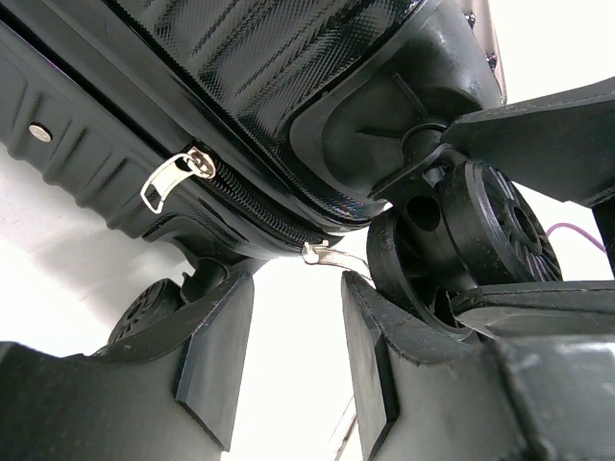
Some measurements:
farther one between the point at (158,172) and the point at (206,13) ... The point at (158,172)
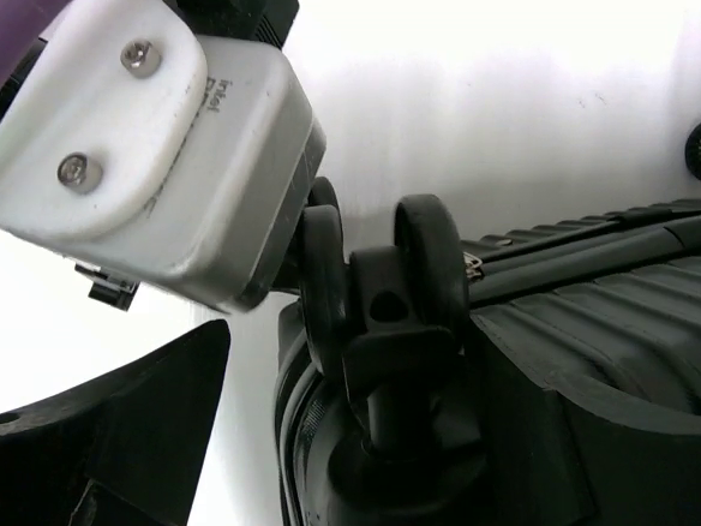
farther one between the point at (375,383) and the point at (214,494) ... The point at (214,494)
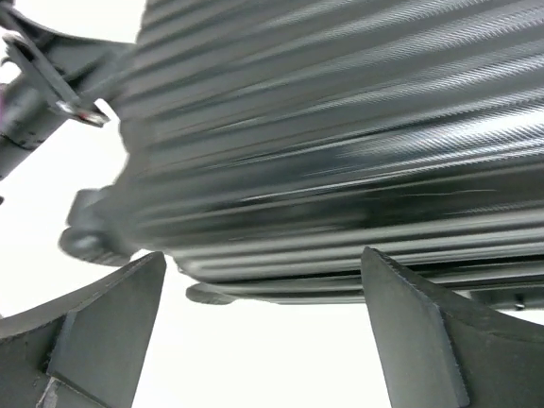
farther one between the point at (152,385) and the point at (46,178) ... The point at (46,178)
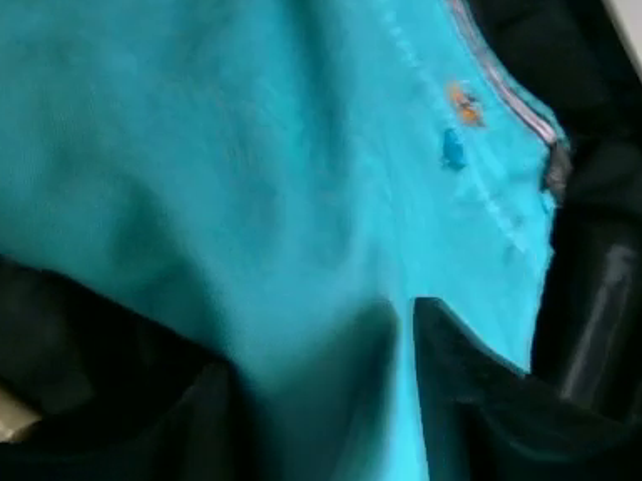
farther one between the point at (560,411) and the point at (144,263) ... The point at (144,263)
